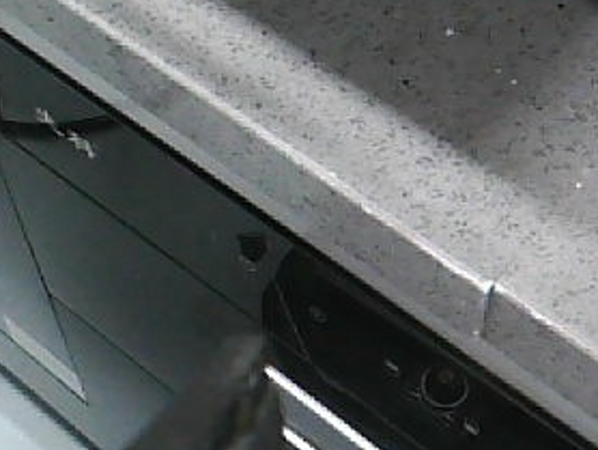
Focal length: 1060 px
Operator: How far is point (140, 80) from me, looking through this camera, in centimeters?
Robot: approx. 46.4 centimeters
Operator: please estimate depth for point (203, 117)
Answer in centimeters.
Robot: approx. 44.3 centimeters
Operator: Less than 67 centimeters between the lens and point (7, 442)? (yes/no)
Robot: no
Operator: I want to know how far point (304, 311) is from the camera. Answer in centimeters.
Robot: approx. 53.7 centimeters
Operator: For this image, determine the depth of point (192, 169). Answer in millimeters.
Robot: approx. 516 millimeters
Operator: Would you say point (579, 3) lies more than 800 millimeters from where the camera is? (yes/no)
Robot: no
